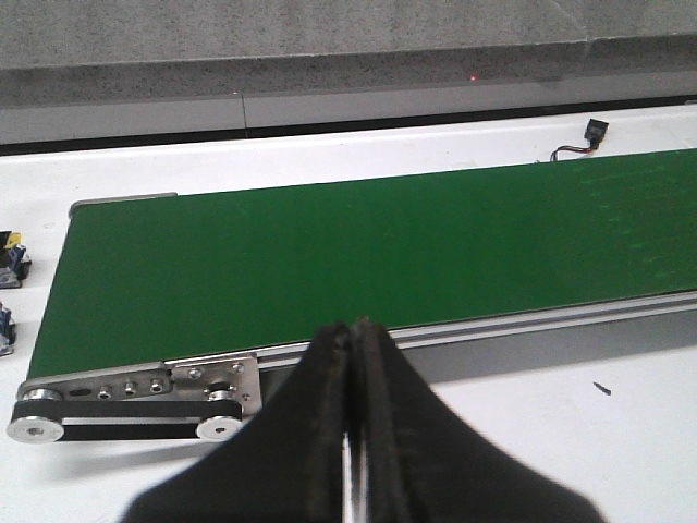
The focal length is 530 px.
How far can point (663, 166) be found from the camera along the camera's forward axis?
45.5 centimetres

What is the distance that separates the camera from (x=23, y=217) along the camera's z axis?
0.49 metres

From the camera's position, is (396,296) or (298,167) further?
(298,167)

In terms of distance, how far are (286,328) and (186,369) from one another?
0.204ft

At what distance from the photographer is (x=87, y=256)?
368mm

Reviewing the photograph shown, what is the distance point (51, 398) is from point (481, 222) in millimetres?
300

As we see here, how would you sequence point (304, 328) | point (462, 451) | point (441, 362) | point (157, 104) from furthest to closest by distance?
point (157, 104)
point (441, 362)
point (304, 328)
point (462, 451)

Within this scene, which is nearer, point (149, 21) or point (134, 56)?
point (134, 56)

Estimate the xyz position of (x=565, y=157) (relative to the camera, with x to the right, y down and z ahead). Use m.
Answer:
(0.233, -0.086, 0.578)

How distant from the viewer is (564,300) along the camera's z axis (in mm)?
350

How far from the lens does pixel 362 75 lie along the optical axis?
556mm

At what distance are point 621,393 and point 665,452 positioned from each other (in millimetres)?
45

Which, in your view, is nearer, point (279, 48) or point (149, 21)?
point (279, 48)

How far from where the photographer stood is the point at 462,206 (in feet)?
1.36

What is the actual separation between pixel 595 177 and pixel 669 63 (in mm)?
275

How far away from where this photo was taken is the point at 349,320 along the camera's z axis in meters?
0.34

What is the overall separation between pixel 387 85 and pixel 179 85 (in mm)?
213

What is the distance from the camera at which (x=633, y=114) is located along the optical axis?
0.65 m

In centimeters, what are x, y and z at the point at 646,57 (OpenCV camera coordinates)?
(33.0, -20.0, 59.9)

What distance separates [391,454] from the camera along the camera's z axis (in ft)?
0.23

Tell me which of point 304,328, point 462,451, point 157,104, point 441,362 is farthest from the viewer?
point 157,104

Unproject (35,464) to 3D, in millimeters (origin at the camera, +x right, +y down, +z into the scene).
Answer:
(-195, 141, 333)
